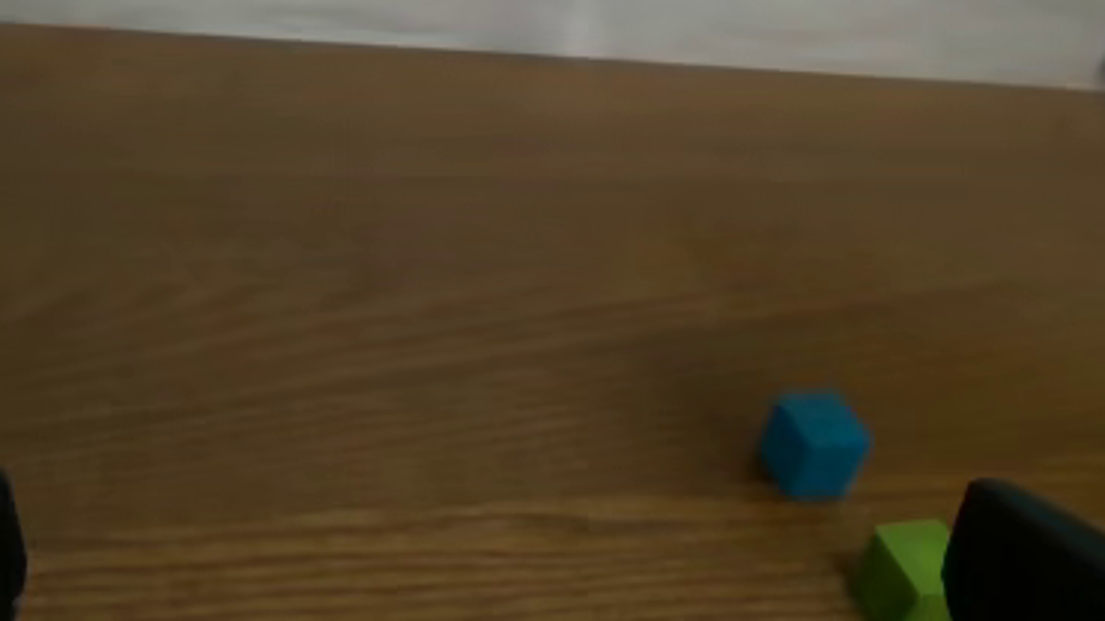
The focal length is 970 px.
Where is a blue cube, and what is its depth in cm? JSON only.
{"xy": [813, 443], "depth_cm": 34.3}
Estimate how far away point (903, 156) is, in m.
0.634
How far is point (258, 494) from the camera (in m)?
0.314
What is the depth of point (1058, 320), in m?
0.487
